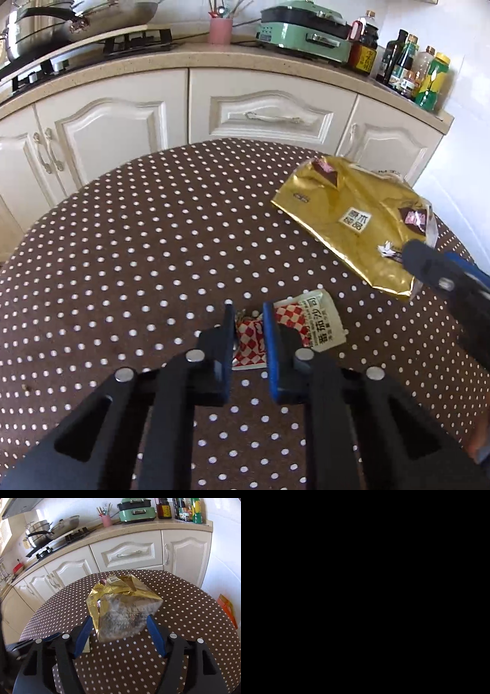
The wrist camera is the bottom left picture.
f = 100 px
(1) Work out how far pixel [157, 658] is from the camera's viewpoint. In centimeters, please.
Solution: 11.2 centimeters.
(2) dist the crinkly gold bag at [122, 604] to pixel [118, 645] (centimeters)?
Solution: 6.7 centimeters.
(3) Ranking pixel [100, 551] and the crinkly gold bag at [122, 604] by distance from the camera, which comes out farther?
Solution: Pixel [100, 551].
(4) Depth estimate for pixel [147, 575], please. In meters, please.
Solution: 0.240 meters.
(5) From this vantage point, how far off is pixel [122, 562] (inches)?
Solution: 22.1 inches.
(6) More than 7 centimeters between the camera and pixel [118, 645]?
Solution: Yes.
